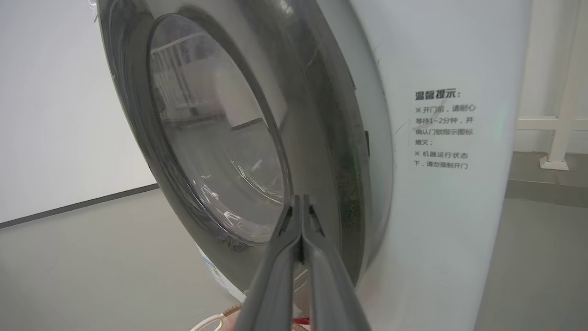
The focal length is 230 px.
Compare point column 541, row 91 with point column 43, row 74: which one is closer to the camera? point column 541, row 91
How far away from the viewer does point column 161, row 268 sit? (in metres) 0.894
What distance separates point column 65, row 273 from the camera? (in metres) 1.052
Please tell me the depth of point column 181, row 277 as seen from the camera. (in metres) 0.819
